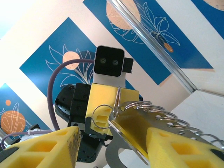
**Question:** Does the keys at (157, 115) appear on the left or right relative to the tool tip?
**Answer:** right

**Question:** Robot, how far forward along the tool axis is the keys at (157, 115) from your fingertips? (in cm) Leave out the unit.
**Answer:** 1.0

